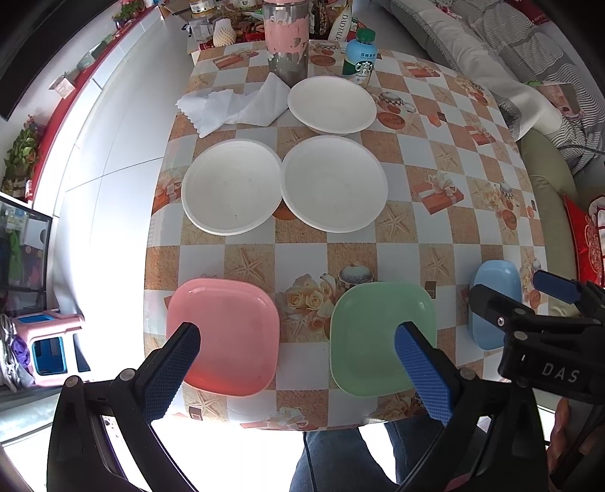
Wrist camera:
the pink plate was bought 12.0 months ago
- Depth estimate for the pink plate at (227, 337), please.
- Approximately 11.6 inches.
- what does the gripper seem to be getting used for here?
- it looks like it's being used to handle or arrange the dishes on the table.
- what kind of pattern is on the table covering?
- it has a checked pattern of white and brown squares with pictures like starfish and roses.
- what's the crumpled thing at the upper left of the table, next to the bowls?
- a white tissue or cloth
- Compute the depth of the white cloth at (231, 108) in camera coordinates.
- Approximately 13.2 inches.
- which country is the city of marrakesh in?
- marrakesh is in morocco.
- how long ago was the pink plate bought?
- the pink plate was bought 12.0 months ago.
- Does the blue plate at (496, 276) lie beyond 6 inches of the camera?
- Yes.
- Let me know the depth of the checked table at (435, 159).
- Approximately 14.1 inches.
